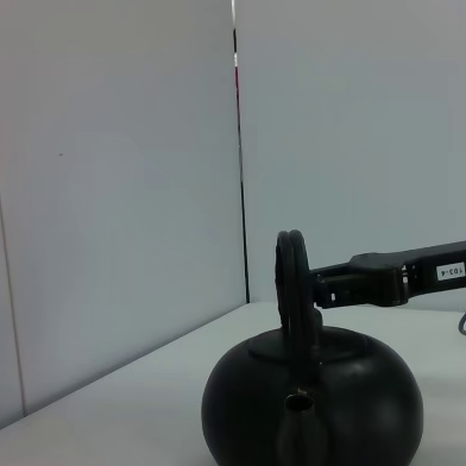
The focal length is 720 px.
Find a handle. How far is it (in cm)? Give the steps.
Location: (291, 278)
Endpoints: (285, 231), (307, 359)
Span in pixels = √((307 - 285)² + (359 - 231)²) = 130 px
True span ≈ 7.5 cm
Depth = focal length × true span / span in pixels = 720 × 7.5 / 130 = 41.5 cm
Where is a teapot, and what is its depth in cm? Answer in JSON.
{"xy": [314, 415], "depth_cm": 39.8}
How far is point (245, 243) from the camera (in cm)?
94.6
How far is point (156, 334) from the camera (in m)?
0.780
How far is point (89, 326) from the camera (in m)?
0.682
